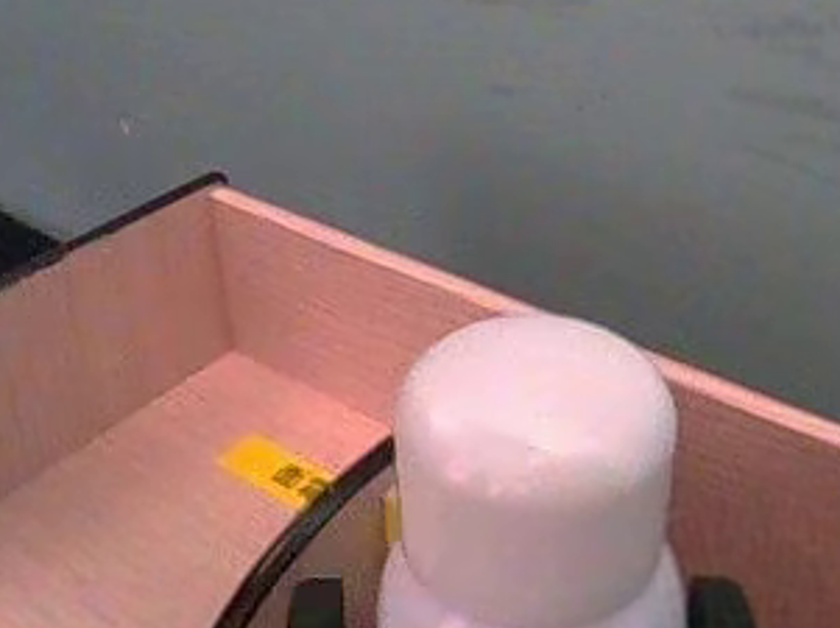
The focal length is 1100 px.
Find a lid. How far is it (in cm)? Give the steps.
Position in the image: (534, 425)
Edges: (397, 471), (668, 471)
Size in the image = 668 - 397 = 271 px
Actual size ~ 3.3 cm
Depth = focal length * actual size / size in the image = 1100 * 3.3 / 271 = 13.4 cm
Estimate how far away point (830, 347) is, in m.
0.305
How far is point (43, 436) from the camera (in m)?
0.281
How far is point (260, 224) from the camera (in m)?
0.291
